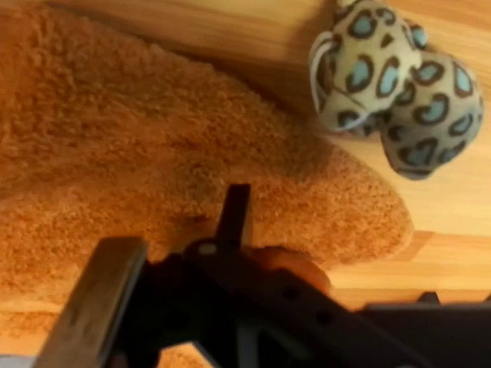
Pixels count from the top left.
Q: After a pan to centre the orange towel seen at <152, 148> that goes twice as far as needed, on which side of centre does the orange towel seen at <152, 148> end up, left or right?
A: right
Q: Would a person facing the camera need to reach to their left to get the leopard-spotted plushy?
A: yes
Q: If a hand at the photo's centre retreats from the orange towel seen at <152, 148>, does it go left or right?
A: right
